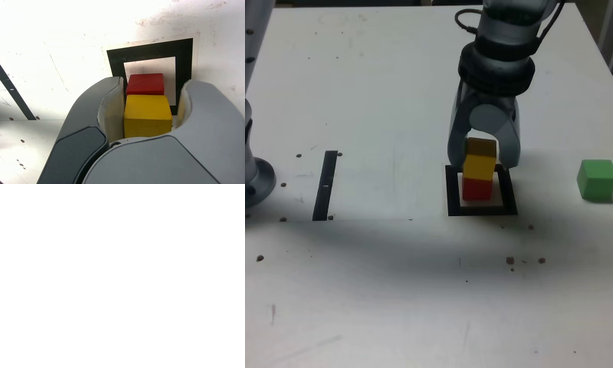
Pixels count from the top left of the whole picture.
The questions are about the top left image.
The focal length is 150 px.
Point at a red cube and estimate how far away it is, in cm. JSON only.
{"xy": [145, 84], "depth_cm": 16.8}
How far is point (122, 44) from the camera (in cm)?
17.4
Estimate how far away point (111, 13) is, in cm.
15.8
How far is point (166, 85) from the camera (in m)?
0.192
